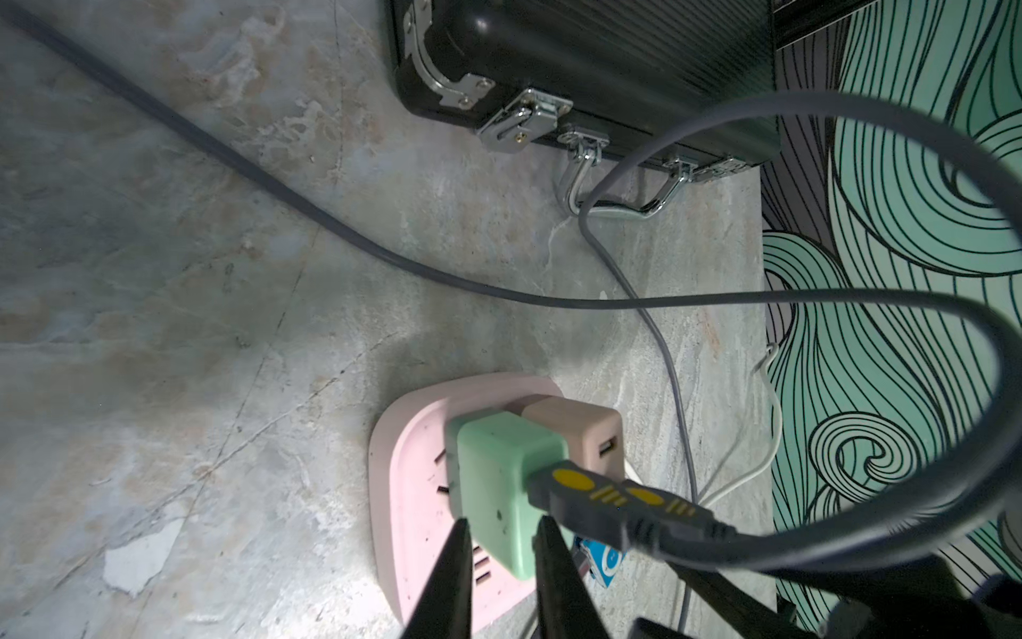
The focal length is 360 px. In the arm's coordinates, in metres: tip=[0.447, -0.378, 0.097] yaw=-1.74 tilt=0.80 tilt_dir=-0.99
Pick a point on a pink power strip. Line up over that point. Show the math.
Pink power strip: pixel (410, 504)
Going straight down, the gripper lands at: (419, 471)
Offset right in the image ≈ -0.003 m
Offset up in the image ≈ -0.011 m
Image right, in the arm's axes = (cos(yaw), sin(yaw)) = (cos(-1.74), sin(-1.74)) = (-0.168, -0.986)
Image up, in the arm's axes = (-sin(yaw), cos(yaw)) = (0.986, -0.168)
Move = offset right · image right + offset up · image up = -0.003 · (-0.168, -0.986) + (-0.011) · (0.986, -0.168) = (-0.010, 0.005) m
New position = tip + move = (0.447, -0.378) + (-0.010, 0.005) = (0.437, -0.373) m
Length of the move = √((-0.010)² + 0.005²) = 0.011 m
Already lined up (within 0.02 m)? 0.011 < 0.02, so yes
